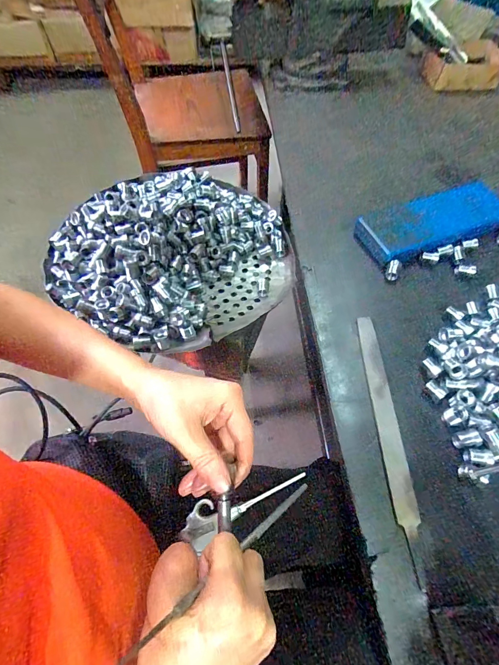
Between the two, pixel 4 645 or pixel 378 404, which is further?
pixel 378 404

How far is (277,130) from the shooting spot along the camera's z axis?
91.7cm

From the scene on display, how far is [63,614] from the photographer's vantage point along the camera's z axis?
22.9 cm

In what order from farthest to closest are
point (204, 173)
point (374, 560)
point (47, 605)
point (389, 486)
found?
point (204, 173) > point (389, 486) > point (374, 560) > point (47, 605)

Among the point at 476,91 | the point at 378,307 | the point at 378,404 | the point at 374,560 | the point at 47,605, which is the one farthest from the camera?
the point at 476,91

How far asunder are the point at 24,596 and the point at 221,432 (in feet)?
0.534

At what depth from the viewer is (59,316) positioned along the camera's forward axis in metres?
0.329

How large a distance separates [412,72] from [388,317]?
71.2cm

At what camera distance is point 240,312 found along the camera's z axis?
528 millimetres

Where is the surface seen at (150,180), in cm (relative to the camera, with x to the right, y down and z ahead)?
(-17.7, -27.1, 62.6)

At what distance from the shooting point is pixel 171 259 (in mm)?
530

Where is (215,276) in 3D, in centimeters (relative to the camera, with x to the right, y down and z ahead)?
(-5.6, -9.1, 57.6)

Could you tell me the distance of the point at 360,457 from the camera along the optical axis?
374 mm

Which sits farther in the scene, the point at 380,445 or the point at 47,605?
the point at 380,445

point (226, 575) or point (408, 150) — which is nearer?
point (226, 575)

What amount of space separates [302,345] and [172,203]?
1.849 ft

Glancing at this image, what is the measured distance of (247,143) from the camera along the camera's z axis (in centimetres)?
99.0

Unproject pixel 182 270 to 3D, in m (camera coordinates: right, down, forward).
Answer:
(-0.105, -0.096, 0.544)

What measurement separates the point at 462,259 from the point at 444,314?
0.379 ft

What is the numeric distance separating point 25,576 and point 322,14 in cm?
97.7

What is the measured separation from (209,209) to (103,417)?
372 millimetres

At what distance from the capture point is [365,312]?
0.472 m

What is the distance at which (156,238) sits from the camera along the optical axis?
51.0cm
